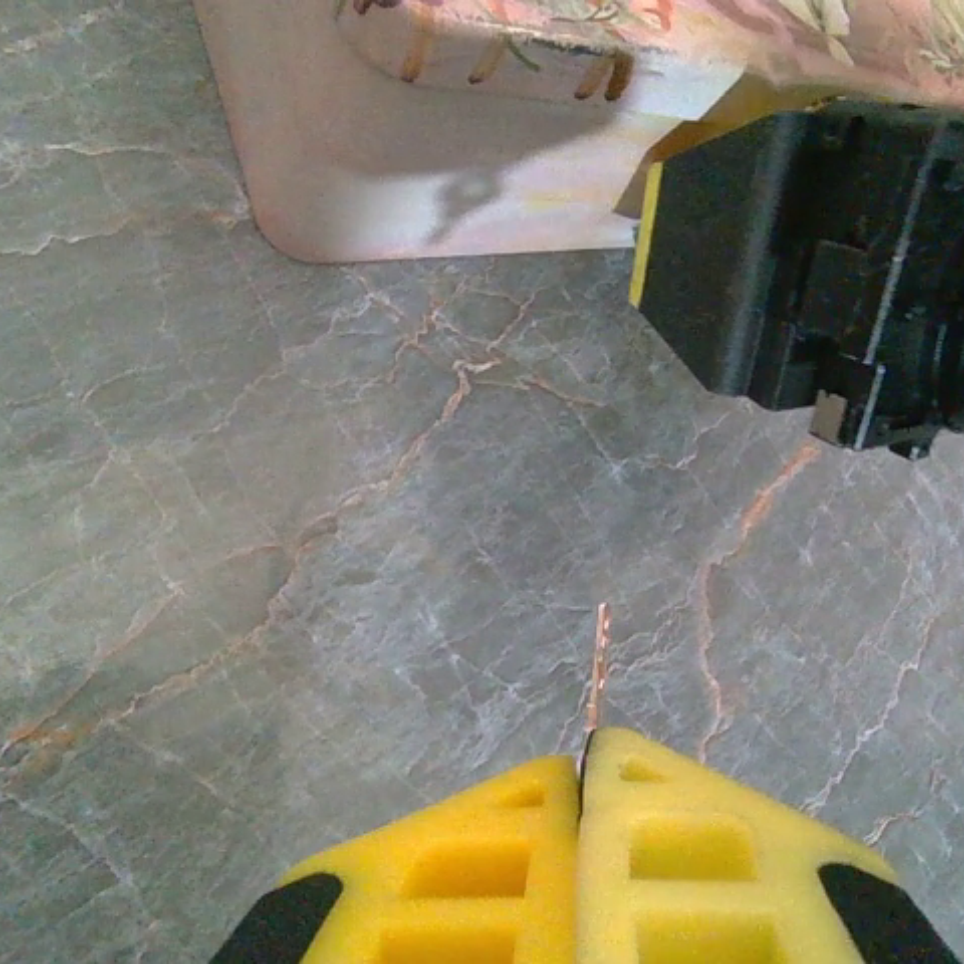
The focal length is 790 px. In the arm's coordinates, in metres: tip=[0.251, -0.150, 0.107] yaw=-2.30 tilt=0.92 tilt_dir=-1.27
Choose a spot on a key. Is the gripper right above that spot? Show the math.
Key: at (597, 673)
Spot straight below the gripper: (337, 758)
Offset right in the image ~ 0.068 m
Offset up in the image ~ 0.020 m
Image right, in the arm's axes = (cos(yaw), sin(yaw)) = (cos(-2.30), sin(-2.30)) = (-0.666, -0.746)
Image up, in the arm's axes = (-sin(yaw), cos(yaw)) = (0.746, -0.666)
Move = offset right * image right + offset up * image up = 0.068 * (-0.666, -0.746) + 0.020 * (0.746, -0.666) = (-0.030, -0.064) m
Target = tip + move = (0.251, -0.150) + (-0.030, -0.064) = (0.221, -0.214) m
Distance to move = sqrt((-0.030)**2 + (-0.064)**2) = 0.071 m
Lined up (within 0.02 m)? 0.071 >= 0.02, so no
